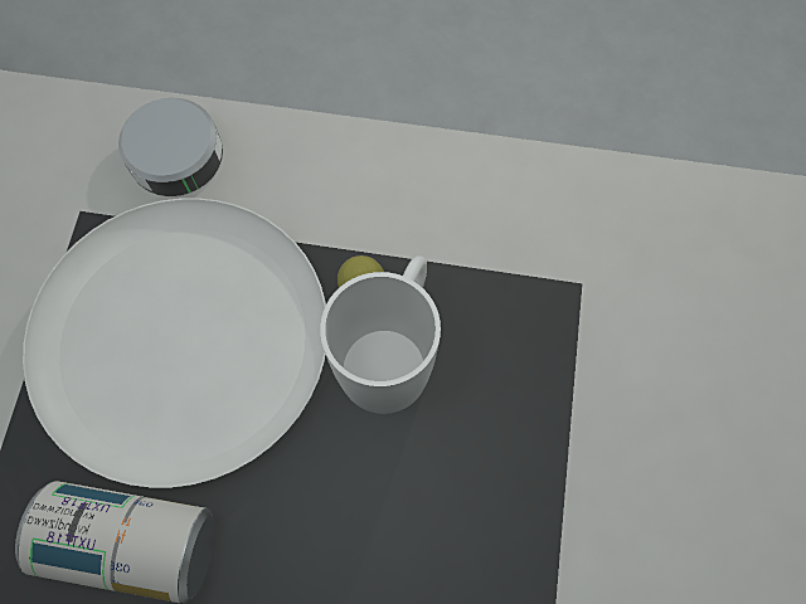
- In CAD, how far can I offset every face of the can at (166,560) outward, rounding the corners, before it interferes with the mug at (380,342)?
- 5 inches
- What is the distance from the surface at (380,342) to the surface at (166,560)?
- 9 inches
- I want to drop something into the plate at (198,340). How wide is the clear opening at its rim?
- 9 inches
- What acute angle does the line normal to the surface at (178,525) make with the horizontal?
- 58 degrees
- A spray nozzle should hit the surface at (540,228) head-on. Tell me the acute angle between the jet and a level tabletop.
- 90 degrees
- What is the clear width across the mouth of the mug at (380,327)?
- 3 inches
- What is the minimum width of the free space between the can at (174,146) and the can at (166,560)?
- 10 inches
